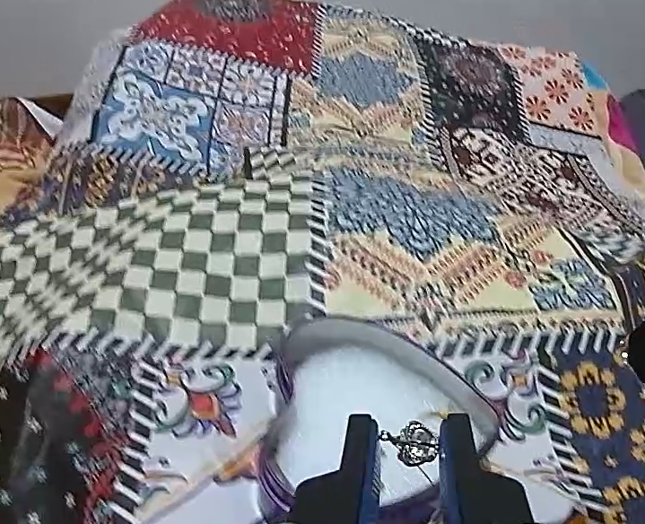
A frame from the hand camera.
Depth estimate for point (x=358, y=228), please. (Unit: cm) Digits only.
32.1
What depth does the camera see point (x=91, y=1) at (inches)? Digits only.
51.8
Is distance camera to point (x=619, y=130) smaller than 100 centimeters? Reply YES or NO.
YES.
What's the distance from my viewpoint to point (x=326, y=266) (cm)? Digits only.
30.7
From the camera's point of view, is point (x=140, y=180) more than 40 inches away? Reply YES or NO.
NO.
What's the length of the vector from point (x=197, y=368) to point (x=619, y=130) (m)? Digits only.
0.754
